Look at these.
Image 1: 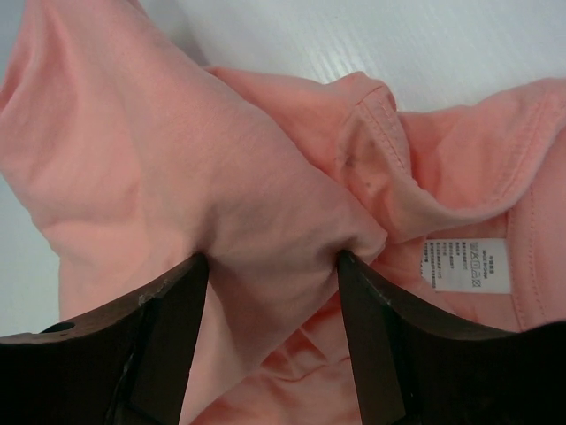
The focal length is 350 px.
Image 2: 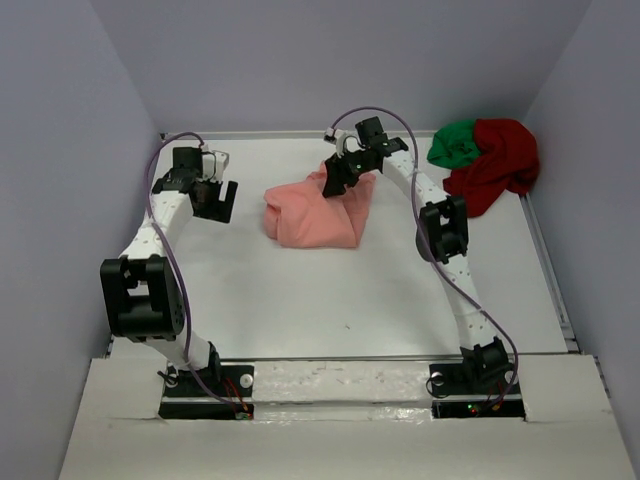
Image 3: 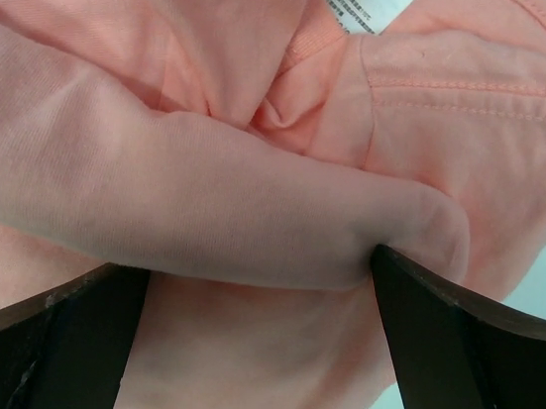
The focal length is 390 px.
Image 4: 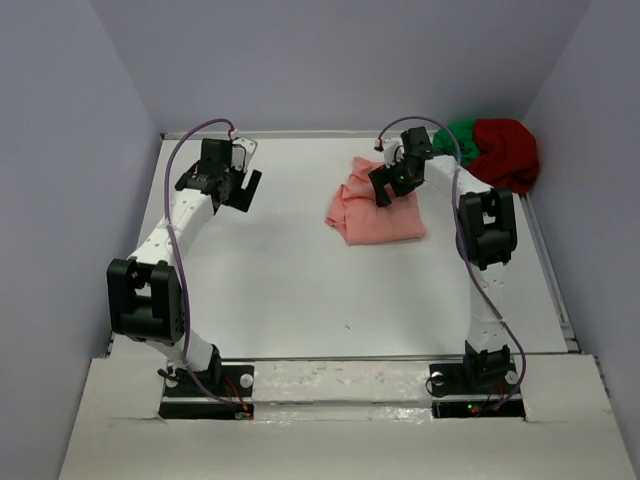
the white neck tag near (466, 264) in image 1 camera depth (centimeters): 16
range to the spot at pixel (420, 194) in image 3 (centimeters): 13
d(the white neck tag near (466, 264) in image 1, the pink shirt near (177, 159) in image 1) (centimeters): 13
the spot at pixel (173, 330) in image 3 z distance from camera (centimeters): 14
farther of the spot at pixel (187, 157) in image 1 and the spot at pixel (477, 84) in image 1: spot at pixel (477, 84) in image 1
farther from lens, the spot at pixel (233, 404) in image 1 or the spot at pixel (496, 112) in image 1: spot at pixel (233, 404) in image 1
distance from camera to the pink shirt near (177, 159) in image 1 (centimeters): 13
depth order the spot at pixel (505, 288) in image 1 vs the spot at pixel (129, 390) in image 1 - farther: spot at pixel (505, 288) in image 1
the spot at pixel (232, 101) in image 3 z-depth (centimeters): 13
